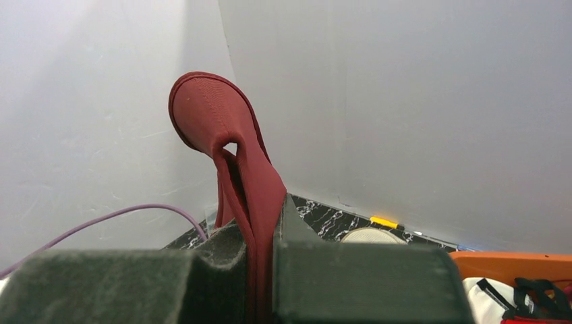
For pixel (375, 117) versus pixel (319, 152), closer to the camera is pixel (375, 117).
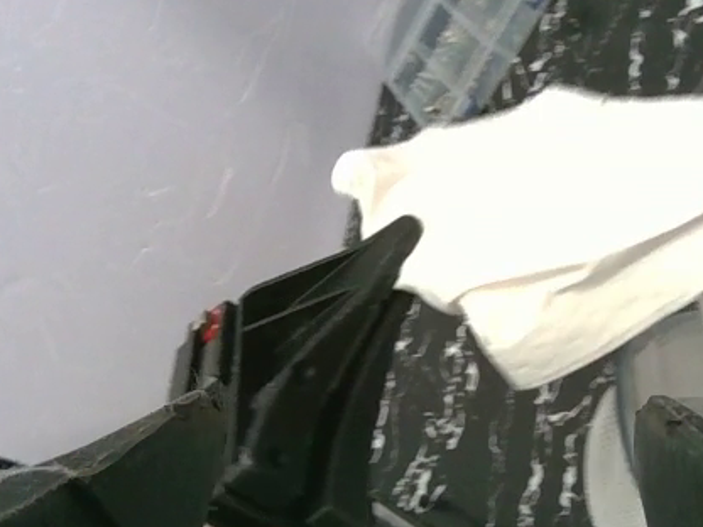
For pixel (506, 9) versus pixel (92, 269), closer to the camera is pixel (506, 9).
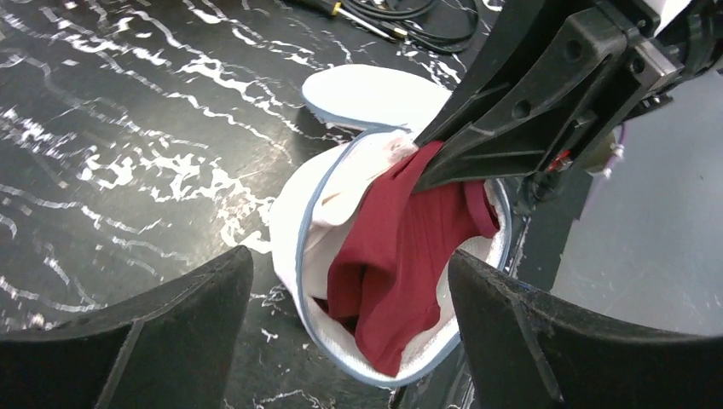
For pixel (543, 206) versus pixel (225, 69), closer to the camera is pixel (225, 69).
